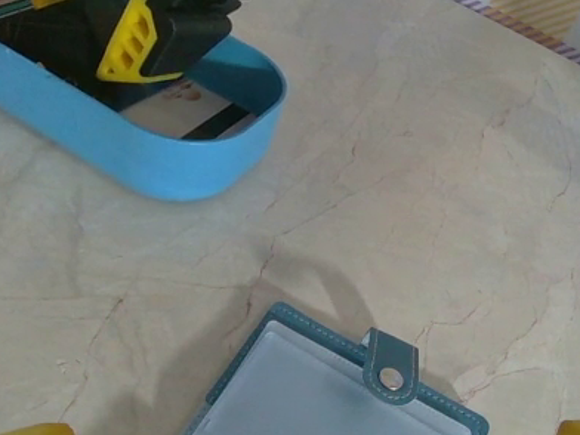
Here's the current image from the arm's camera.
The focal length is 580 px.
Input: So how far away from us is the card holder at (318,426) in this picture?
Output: 21 centimeters
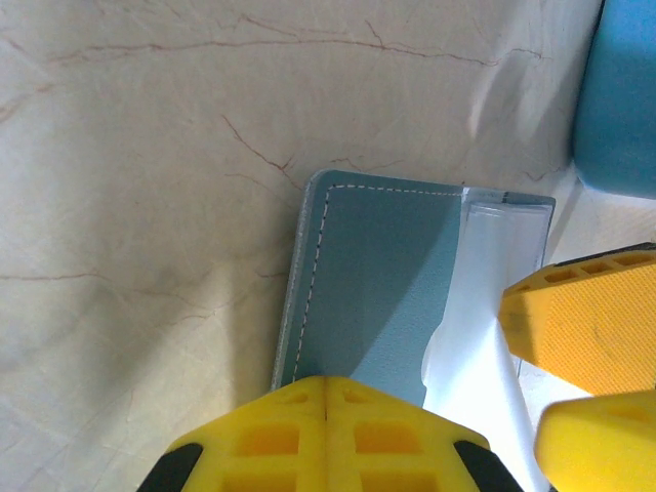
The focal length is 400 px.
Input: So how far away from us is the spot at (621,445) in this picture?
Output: 7 centimeters
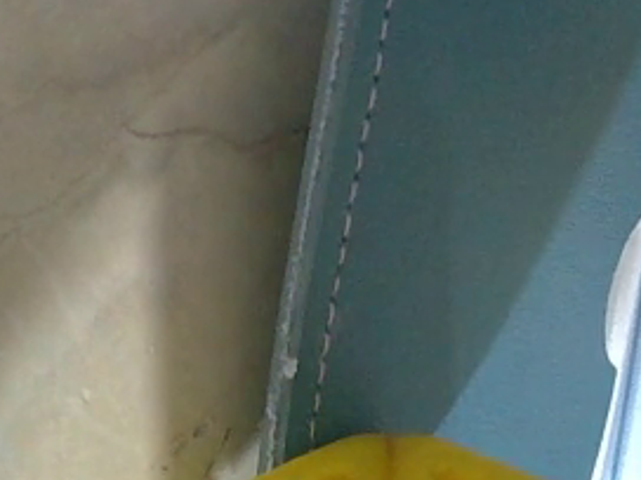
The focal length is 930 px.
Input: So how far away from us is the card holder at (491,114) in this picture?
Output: 9 centimeters
